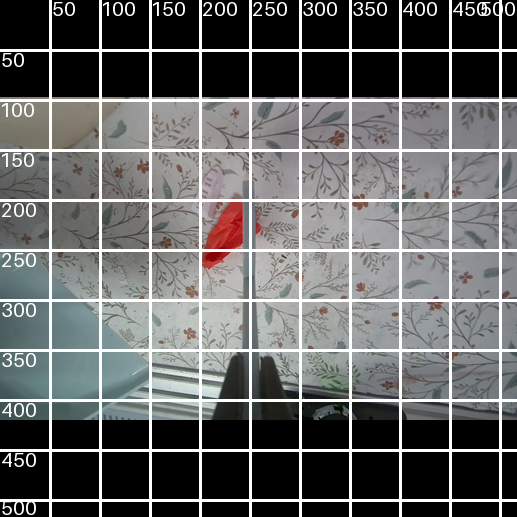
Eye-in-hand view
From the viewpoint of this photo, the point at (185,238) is 286 millimeters away.
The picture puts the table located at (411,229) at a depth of 266 millimeters.
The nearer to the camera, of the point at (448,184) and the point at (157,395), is the point at (448,184).
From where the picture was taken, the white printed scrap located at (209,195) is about 263 millimeters away.
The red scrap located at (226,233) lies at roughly 274 millimeters from the camera.
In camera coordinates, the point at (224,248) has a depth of 283 millimeters.
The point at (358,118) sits 240 millimeters from the camera.
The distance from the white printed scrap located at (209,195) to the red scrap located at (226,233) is 49 millimeters.
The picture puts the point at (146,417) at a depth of 360 millimeters.
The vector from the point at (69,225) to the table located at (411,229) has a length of 460 millimeters.
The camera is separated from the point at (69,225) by 292 millimeters.
